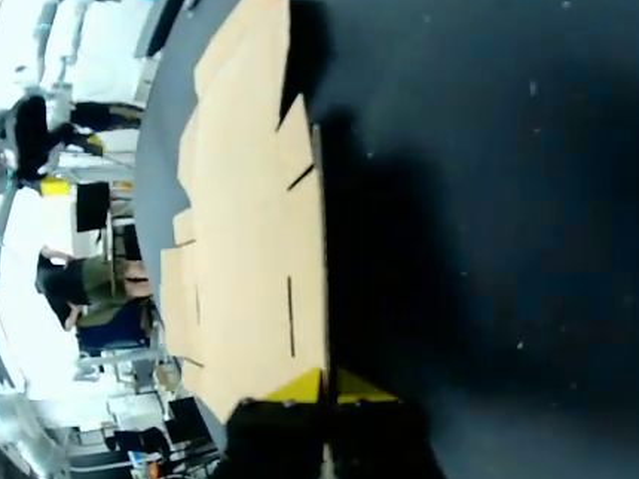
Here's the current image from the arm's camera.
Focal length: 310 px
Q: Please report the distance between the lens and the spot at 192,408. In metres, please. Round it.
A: It's roughly 1.37 m from the lens.
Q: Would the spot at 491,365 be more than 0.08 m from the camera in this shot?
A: Yes
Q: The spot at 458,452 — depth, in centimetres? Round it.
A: It's roughly 11 cm from the lens.
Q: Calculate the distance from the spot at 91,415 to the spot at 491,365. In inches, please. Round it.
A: That's roughly 213 in.
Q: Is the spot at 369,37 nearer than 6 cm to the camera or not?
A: No
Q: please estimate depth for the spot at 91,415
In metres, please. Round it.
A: Around 3.21 m.
